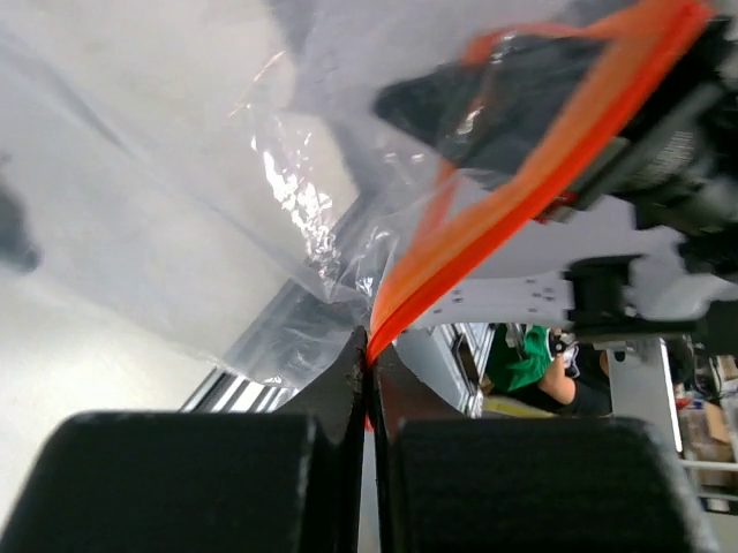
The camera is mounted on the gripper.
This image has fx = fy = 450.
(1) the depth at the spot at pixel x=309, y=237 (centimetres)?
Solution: 63.2
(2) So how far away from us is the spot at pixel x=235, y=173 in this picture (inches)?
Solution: 21.1
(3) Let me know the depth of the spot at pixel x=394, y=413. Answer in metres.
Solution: 0.079
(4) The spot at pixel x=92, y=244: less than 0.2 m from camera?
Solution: No
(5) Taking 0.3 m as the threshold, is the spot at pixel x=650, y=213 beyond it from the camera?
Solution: No
